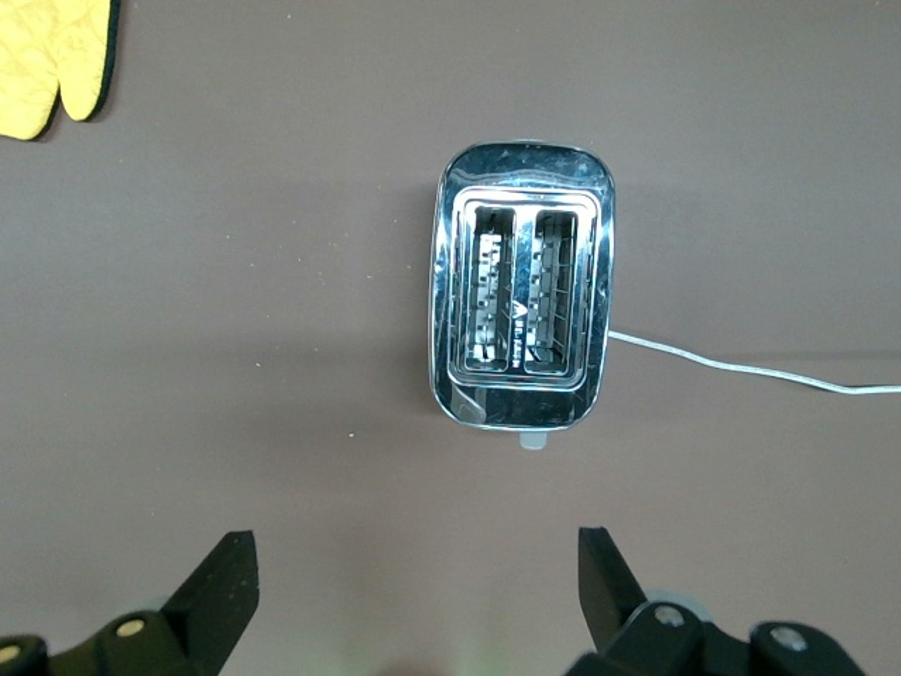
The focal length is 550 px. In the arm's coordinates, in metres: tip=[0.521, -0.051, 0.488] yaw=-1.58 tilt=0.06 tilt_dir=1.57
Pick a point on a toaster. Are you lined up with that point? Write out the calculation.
Toaster: pixel (524, 303)
Where the gripper would land: (459, 366)
Offset right in the picture ≈ 0.057 m
Offset up in the picture ≈ 0.055 m
Picture right, in the arm's axes = (cos(yaw), sin(yaw)) = (cos(-1.58), sin(-1.58)) = (-0.009, -1.000)
Picture up, in the arm's axes = (-sin(yaw), cos(yaw)) = (1.000, -0.009)
Move = offset right × picture right + offset up × picture up = 0.057 × (-0.009, -1.000) + 0.055 × (1.000, -0.009) = (0.054, -0.057) m
Goal = tip + move = (0.521, -0.051) + (0.054, -0.057) = (0.575, -0.108) m
Distance to move = √(0.054² + (-0.057)²) = 0.079 m
Lined up (within 0.02 m)? 0.079 ≥ 0.02, so no
